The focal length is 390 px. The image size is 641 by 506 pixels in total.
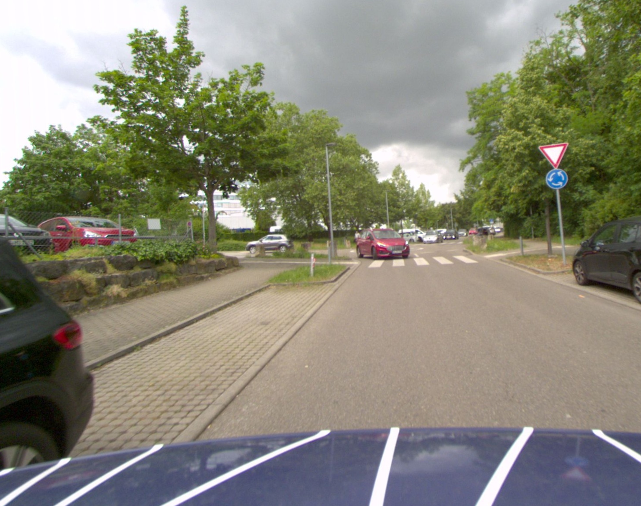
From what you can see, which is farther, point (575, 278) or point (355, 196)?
point (355, 196)

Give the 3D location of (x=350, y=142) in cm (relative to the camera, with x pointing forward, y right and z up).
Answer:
(5203, 430, 1473)

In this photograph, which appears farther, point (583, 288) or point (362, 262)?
point (362, 262)

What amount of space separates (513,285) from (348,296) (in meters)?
4.50

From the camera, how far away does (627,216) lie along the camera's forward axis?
14269mm

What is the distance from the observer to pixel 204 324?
7.87 metres

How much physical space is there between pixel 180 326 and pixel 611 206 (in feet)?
55.9

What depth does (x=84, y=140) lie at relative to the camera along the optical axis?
59082 mm

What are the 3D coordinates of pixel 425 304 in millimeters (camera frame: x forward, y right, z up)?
(8251, 2302, -1122)

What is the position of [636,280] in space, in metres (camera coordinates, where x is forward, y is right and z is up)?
(5.96, 5.48, -0.51)

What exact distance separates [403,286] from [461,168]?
32949 mm

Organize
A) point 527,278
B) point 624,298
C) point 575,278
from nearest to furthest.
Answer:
point 624,298, point 575,278, point 527,278

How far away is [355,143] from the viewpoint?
186 feet

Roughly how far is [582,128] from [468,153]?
20928 mm

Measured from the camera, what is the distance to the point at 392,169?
47.4 meters

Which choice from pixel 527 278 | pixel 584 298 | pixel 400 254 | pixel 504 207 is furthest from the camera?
pixel 504 207

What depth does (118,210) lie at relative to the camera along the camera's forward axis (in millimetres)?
49845

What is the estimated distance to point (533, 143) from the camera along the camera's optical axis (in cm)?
1210

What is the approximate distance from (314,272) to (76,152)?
59675mm

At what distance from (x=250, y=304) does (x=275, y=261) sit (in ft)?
33.9

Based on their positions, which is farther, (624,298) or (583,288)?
(583,288)

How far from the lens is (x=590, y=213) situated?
18.7m

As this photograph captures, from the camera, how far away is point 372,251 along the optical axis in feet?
66.8
